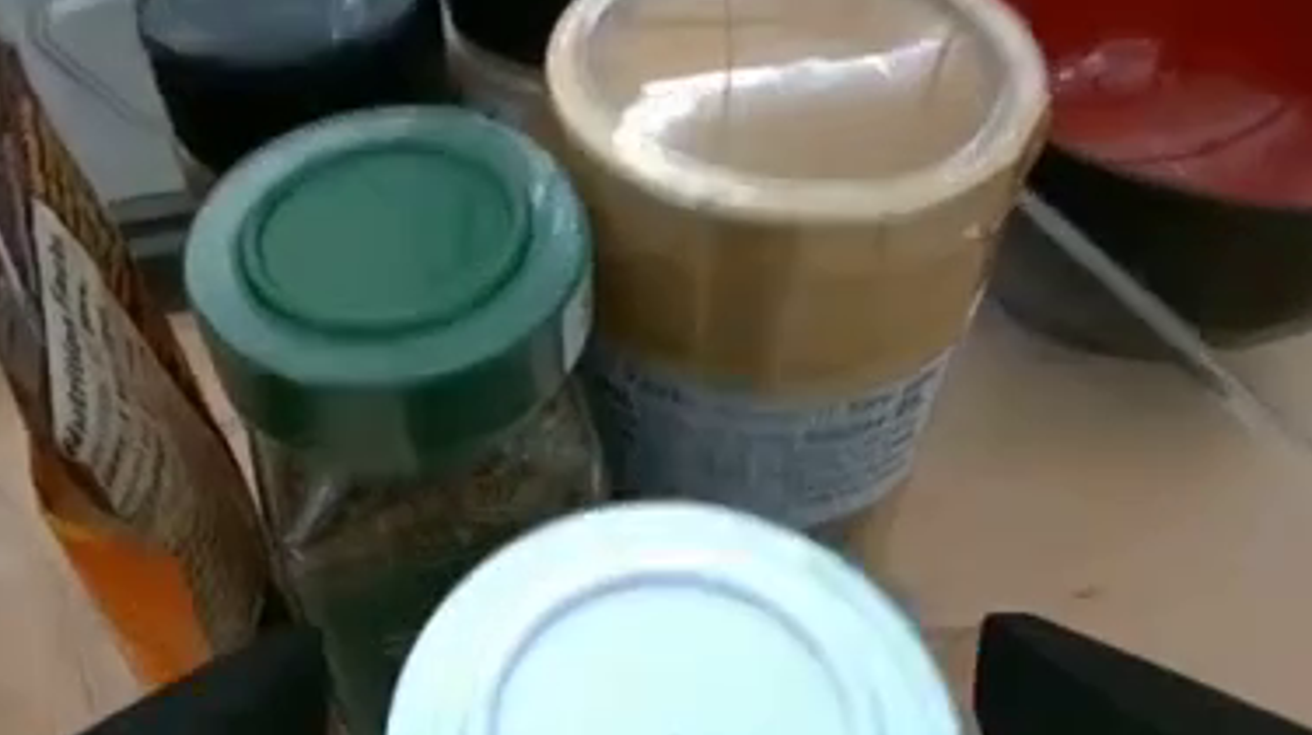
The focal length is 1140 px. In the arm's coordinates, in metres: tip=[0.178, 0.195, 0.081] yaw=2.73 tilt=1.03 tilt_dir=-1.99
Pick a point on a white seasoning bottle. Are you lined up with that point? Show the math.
White seasoning bottle: at (680, 733)
Going straight down, the gripper lands at: (642, 654)
Offset right in the image ~ 0.001 m
Offset up in the image ~ -0.016 m
Image right, in the arm's axes = (cos(yaw), sin(yaw)) = (cos(2.73), sin(2.73)) = (-0.916, 0.400)
Image up, in the arm's axes = (-sin(yaw), cos(yaw)) = (-0.400, -0.916)
Move = offset right * image right + offset up * image up = 0.001 * (-0.916, 0.400) + (-0.016) * (-0.400, -0.916) = (0.005, 0.015) m
Goal = tip + move = (0.178, 0.195) + (0.005, 0.015) = (0.183, 0.210) m
Length of the move = sqrt(0.005**2 + 0.015**2) = 0.016 m
Lined up (within 0.02 m)? 0.016 < 0.02, so yes
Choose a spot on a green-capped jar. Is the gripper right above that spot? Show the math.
Green-capped jar: at (386, 253)
Going straight down, the gripper lands at: (642, 654)
Offset right in the image ~ -0.027 m
Offset up in the image ~ 0.036 m
Image right, in the arm's axes = (cos(yaw), sin(yaw)) = (cos(2.73), sin(2.73)) = (-0.916, 0.400)
Image up, in the arm's axes = (-sin(yaw), cos(yaw)) = (-0.400, -0.916)
Move = offset right * image right + offset up * image up = -0.027 * (-0.916, 0.400) + 0.036 * (-0.400, -0.916) = (0.010, -0.044) m
Goal = tip + move = (0.178, 0.195) + (0.010, -0.044) = (0.188, 0.151) m
Length of the move = sqrt(0.010**2 + (-0.044)**2) = 0.045 m
Lined up (within 0.02 m)? 0.045 >= 0.02, so no
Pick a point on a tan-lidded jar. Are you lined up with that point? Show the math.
Tan-lidded jar: at (802, 82)
Going straight down, the gripper lands at: (642, 654)
Offset right in the image ~ 0.019 m
Offset up in the image ~ 0.059 m
Image right, in the arm's axes = (cos(yaw), sin(yaw)) = (cos(2.73), sin(2.73)) = (-0.916, 0.400)
Image up, in the arm's axes = (-sin(yaw), cos(yaw)) = (-0.400, -0.916)
Move = offset right * image right + offset up * image up = 0.019 * (-0.916, 0.400) + 0.059 * (-0.400, -0.916) = (-0.041, -0.046) m
Goal = tip + move = (0.178, 0.195) + (-0.041, -0.046) = (0.137, 0.149) m
Length of the move = sqrt((-0.041)**2 + (-0.046)**2) = 0.062 m
Lined up (within 0.02 m)? 0.062 >= 0.02, so no
